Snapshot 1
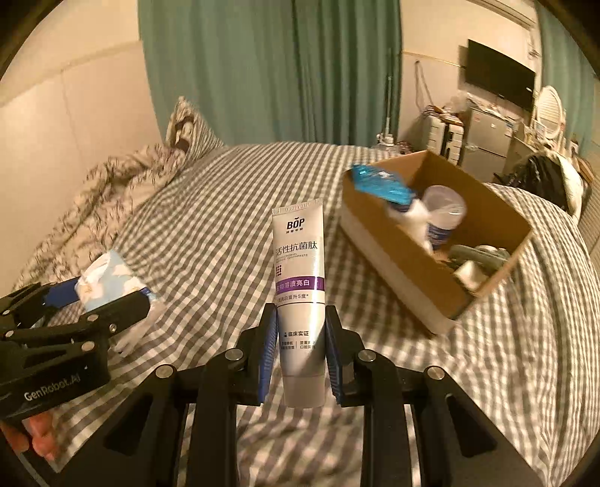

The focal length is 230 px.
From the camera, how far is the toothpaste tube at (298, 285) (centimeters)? It's 11.4 cm away.
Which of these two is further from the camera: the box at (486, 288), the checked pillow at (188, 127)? The farther one is the checked pillow.
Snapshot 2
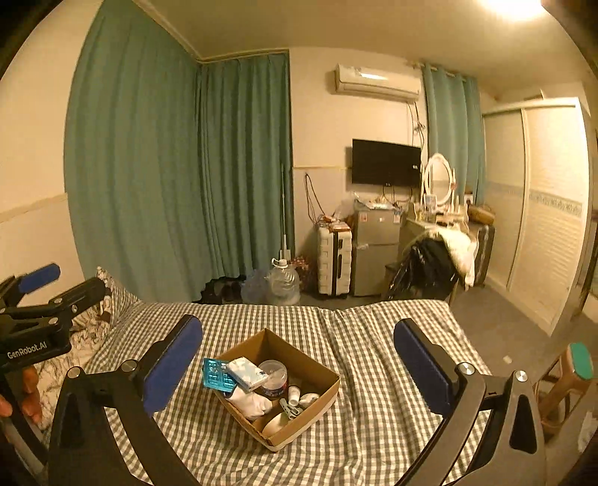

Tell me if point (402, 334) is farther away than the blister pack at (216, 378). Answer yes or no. No
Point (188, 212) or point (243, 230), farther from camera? It would be point (243, 230).
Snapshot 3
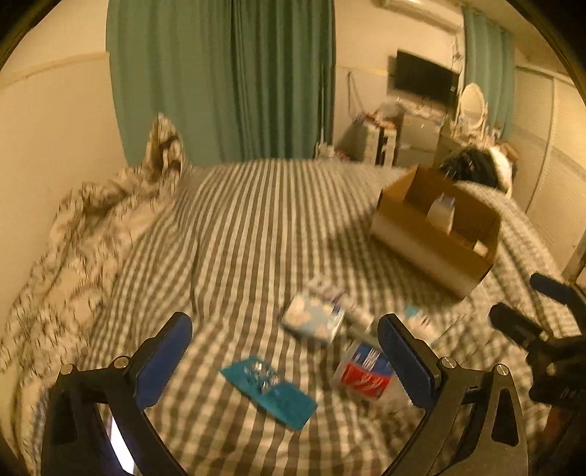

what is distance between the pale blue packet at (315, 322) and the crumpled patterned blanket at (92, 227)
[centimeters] Roughly 54.1 cm.
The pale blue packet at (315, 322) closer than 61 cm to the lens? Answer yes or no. Yes
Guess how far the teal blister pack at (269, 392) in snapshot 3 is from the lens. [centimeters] 18.8 cm or so.
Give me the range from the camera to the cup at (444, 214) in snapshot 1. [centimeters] Roughly 25.6 cm.
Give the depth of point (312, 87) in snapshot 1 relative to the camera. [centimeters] Roughly 174.1 cm.
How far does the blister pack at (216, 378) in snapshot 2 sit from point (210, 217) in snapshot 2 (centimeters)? About 208.2 cm.
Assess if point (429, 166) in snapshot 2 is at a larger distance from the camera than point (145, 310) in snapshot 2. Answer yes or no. Yes
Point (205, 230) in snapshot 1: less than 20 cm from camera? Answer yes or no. No
